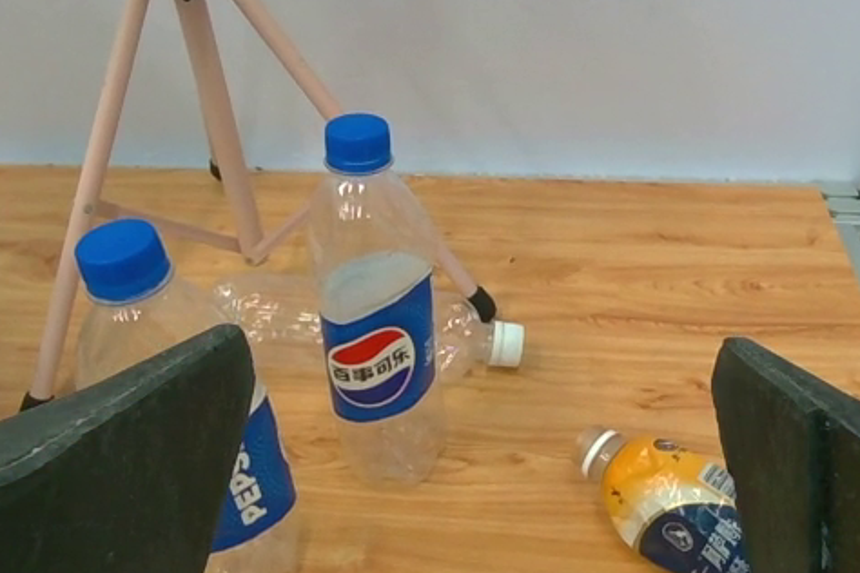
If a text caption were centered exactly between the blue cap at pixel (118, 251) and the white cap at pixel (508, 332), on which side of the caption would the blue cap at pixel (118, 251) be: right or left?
left
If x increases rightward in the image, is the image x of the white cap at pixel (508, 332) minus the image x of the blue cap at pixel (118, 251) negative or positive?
positive
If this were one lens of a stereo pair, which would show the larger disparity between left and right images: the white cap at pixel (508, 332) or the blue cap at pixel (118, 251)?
the blue cap
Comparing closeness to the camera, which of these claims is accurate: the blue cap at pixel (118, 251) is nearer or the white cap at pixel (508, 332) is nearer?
the blue cap is nearer
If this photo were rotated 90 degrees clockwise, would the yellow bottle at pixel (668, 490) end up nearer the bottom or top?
bottom
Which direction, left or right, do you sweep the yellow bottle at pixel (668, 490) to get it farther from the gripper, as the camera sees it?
right
